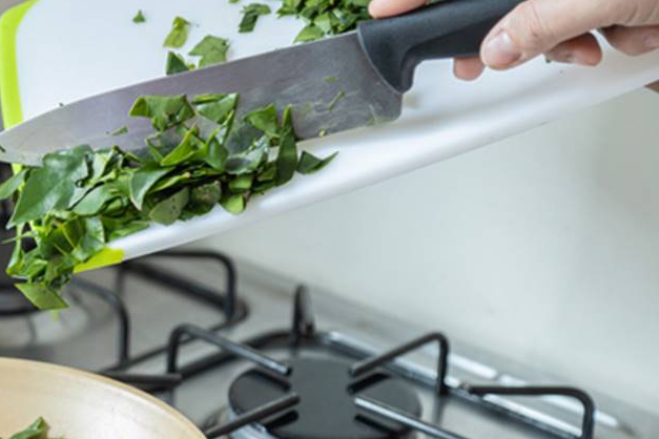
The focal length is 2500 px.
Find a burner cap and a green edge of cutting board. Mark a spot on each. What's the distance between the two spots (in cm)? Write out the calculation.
Burner cap: at (324, 416), depth ≈ 128.8 cm
Green edge of cutting board: at (14, 99), depth ≈ 131.8 cm
Gap in the image plane ≈ 23.1 cm
Depth gap = 131.8 - 128.8 = 3.0 cm
Straight-line distance = √(gap in the image plane² + depth gap²) = √(23.1² + 3.0²) = 23.3 cm
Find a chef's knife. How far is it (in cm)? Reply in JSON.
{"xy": [286, 78], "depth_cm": 117.1}
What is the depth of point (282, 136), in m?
1.168
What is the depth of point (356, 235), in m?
1.481
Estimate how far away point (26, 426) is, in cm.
121.4
